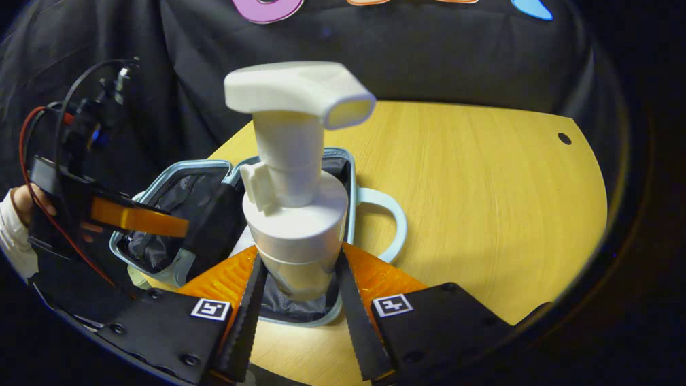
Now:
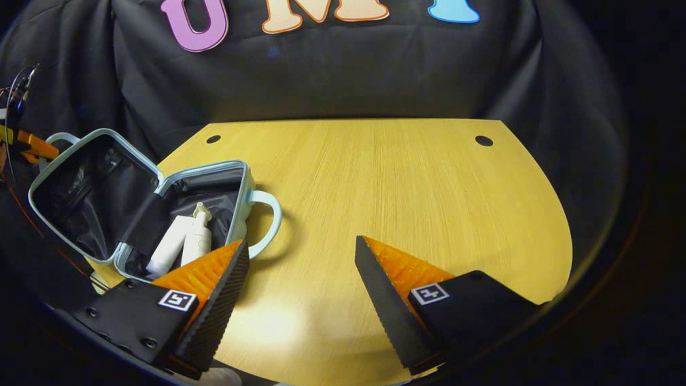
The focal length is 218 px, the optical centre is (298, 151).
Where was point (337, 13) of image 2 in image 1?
out of view
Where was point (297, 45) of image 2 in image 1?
[385, 20]
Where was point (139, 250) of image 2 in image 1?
[205, 257]
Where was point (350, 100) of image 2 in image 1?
[442, 84]
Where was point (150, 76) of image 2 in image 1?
[207, 52]
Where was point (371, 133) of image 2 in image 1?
[466, 121]
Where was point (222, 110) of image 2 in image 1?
hidden
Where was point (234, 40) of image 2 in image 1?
[311, 11]
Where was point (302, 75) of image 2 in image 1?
[392, 53]
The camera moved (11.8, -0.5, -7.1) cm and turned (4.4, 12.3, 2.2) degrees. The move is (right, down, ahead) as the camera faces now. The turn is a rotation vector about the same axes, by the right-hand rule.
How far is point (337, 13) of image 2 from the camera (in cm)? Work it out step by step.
In image 1: out of view, so can't triangulate
Depth ≈ 48.4 cm
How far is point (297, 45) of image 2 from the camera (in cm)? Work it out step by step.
In image 1: (385, 20)
Lens distortion: too large to triangulate
Depth ≈ 57.0 cm
